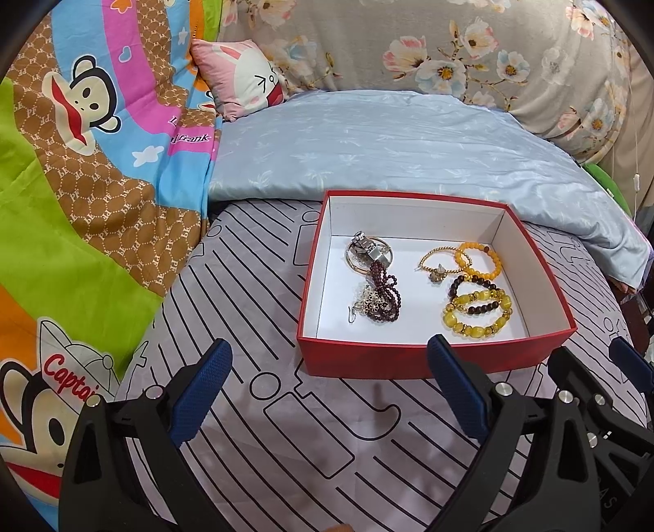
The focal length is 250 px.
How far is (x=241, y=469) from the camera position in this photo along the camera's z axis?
0.14 metres

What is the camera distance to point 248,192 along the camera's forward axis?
0.36m

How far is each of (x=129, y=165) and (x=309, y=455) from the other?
18.30 inches

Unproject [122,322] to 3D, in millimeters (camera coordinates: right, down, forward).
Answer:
(-242, 66, 218)

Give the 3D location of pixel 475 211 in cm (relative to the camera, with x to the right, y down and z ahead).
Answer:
(18.1, -6.6, 26.2)

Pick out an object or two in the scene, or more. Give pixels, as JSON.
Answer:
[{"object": "monkey blanket", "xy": [61, 370]}]

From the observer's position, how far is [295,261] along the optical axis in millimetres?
284

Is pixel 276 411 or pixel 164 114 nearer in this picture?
pixel 276 411

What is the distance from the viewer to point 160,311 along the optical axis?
0.777ft

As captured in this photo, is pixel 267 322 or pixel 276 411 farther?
pixel 267 322

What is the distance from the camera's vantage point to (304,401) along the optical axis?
6.96 inches

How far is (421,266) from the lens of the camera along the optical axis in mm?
266

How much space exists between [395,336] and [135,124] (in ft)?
1.86

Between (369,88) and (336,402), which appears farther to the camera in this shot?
(369,88)

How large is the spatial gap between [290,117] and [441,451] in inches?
30.37

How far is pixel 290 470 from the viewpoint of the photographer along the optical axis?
5.42 inches

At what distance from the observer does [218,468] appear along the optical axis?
0.13 meters

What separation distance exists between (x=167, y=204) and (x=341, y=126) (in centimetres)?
42.1
